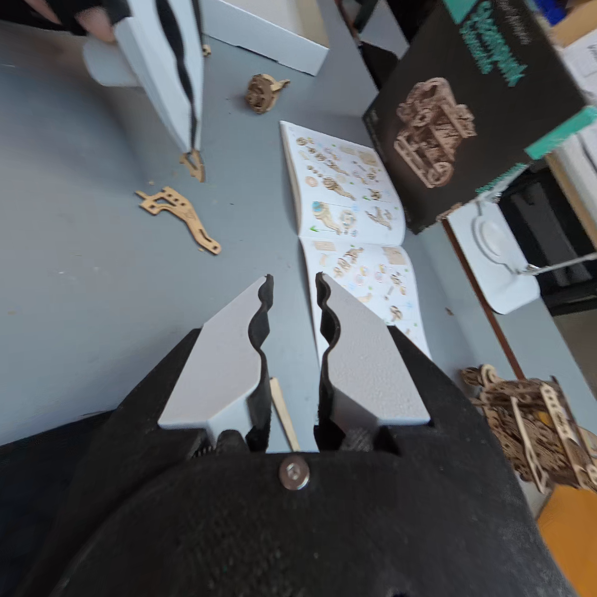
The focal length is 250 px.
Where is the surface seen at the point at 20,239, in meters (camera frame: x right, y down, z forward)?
(-0.179, -0.038, 0.161)

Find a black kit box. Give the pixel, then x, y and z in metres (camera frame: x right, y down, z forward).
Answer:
(468, 113), at (0.170, -0.185, 0.250)

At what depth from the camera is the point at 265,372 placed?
0.253ft

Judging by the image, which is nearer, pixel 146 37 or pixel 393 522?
pixel 393 522

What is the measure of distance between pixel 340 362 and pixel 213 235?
0.179 metres

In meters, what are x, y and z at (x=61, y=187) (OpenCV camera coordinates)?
(-0.170, -0.080, 0.180)

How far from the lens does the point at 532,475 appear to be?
212 mm

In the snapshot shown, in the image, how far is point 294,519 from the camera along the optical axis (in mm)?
44

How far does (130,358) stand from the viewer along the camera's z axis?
0.545 feet

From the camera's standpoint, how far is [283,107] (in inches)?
11.95

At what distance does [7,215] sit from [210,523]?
0.751ft

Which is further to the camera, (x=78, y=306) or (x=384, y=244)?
(x=384, y=244)

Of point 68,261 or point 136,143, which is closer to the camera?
point 68,261

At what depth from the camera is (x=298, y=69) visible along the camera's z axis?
0.335m

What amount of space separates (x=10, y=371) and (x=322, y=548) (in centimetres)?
19.4

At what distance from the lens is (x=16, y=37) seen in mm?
198

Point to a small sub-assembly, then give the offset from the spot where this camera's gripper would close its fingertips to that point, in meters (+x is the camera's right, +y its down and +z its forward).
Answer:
(263, 94), offset (-0.035, -0.204, 0.112)

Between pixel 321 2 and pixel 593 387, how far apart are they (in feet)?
9.825

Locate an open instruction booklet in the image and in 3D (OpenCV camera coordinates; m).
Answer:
(349, 226), at (0.055, -0.079, 0.274)

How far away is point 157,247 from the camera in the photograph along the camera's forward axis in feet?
0.639

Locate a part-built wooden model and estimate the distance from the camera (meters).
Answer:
[529, 426], 0.222 meters
